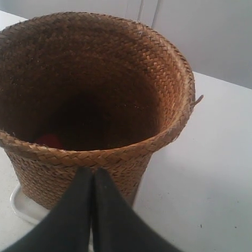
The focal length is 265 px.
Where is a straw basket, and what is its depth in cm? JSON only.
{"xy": [76, 91], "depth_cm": 49.0}
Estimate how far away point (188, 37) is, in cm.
103.2
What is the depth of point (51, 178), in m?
0.291
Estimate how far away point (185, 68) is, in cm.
30.8
